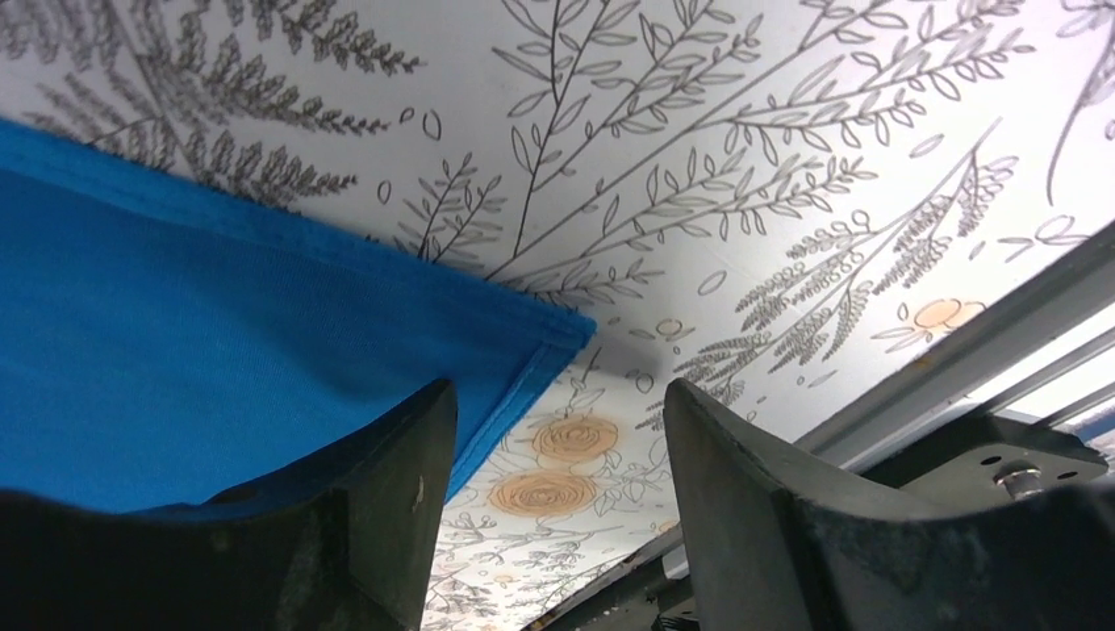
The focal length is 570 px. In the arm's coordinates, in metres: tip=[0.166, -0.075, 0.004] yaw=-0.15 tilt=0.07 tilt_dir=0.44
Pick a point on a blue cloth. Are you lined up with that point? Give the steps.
Blue cloth: at (218, 331)
Where the gripper would land: (559, 380)
Gap right in the image ≈ -0.076 m
Gap up in the image ≈ 0.028 m
Image right, in the arm's axes = (cos(yaw), sin(yaw)) = (cos(-0.15), sin(-0.15)) = (0.989, -0.149)
Image up, in the arm's axes = (-sin(yaw), cos(yaw)) = (0.149, 0.989)
Move = gap right * image right + gap up * image up = -0.076 * (0.989, -0.149) + 0.028 * (0.149, 0.989) = (-0.071, 0.039) m
Target = tip + move = (0.166, -0.075) + (-0.071, 0.039) = (0.095, -0.036) m
Distance to move = sqrt((-0.071)^2 + 0.039^2) = 0.081 m
Lined up (within 0.02 m)? 0.081 >= 0.02, so no
